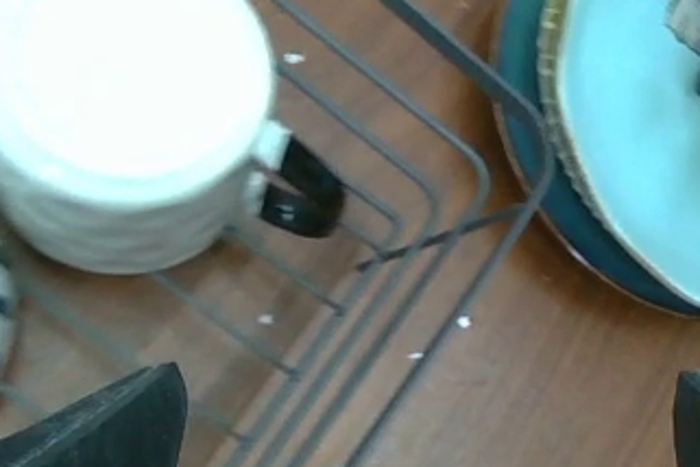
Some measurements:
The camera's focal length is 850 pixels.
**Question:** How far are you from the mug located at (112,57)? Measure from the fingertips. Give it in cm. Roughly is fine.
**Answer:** 14 centimeters from the fingertips.

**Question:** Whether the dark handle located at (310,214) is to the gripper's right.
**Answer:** Nope

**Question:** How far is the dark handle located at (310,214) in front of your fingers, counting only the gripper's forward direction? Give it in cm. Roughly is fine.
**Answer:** 12 centimeters from the fingertips.

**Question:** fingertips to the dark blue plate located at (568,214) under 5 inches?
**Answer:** Nope

